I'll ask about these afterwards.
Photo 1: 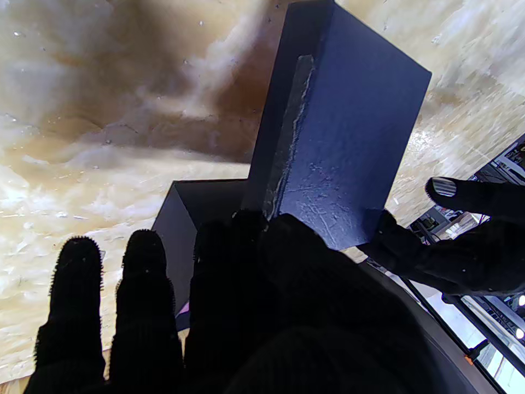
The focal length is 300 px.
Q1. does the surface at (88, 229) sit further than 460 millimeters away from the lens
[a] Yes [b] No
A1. b

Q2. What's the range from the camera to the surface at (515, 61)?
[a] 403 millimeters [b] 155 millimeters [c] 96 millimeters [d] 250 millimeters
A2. a

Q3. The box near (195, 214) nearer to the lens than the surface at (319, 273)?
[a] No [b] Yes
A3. a

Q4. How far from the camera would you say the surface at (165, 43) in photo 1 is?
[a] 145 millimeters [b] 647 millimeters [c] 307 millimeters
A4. a

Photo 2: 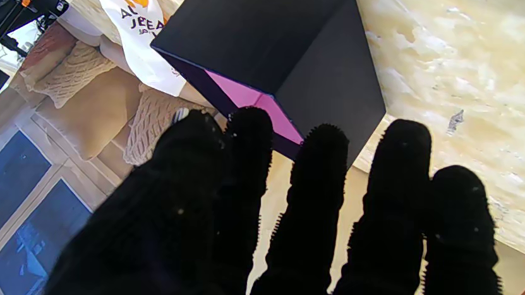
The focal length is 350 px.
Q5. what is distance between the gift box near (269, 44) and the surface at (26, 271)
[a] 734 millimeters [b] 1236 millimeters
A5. a

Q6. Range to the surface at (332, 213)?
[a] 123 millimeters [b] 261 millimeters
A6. a

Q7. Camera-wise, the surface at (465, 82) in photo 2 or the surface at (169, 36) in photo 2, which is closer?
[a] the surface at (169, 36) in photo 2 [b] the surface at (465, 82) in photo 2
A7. b

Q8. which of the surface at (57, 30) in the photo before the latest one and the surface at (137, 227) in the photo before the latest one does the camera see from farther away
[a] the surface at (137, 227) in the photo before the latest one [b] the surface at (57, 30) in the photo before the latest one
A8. a

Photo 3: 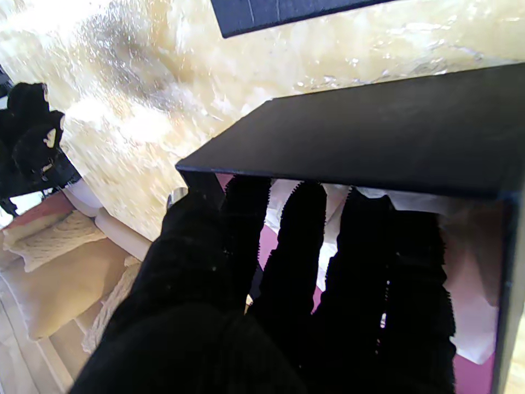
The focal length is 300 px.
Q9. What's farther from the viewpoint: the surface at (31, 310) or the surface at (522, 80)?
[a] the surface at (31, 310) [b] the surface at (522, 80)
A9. a

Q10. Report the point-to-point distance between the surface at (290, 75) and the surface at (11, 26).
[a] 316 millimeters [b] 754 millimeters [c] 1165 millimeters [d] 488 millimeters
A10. d

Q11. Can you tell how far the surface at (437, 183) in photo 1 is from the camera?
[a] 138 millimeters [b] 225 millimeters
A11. b

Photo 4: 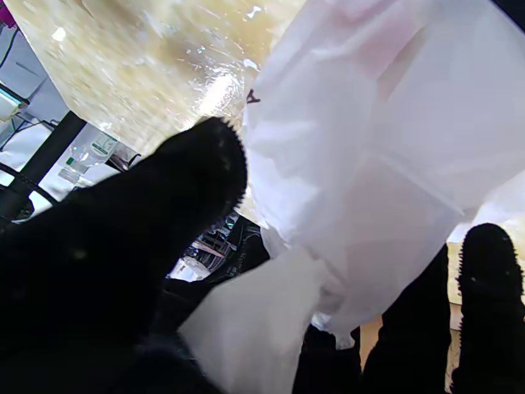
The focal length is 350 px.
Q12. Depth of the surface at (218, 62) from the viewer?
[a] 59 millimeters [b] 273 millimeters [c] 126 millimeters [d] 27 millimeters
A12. b

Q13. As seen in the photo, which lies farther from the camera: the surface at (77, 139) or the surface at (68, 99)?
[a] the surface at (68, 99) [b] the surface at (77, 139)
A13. b

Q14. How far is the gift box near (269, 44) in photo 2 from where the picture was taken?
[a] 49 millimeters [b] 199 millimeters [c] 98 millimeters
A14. b

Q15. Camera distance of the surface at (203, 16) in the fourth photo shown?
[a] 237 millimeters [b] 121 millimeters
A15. a

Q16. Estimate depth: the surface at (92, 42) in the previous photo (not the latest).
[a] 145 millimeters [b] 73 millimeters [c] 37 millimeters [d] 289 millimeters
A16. d

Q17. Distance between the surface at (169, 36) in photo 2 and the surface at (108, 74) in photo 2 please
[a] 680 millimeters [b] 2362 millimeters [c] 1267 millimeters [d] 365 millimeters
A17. a

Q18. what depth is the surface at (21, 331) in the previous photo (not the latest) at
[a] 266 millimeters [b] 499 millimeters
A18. b

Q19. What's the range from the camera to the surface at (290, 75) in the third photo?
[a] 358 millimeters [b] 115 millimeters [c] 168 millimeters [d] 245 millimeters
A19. c

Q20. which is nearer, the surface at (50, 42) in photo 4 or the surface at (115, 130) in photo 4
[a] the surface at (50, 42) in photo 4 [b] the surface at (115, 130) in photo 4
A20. a

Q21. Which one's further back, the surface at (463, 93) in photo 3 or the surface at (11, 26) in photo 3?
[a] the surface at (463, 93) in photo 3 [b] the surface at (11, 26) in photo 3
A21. b

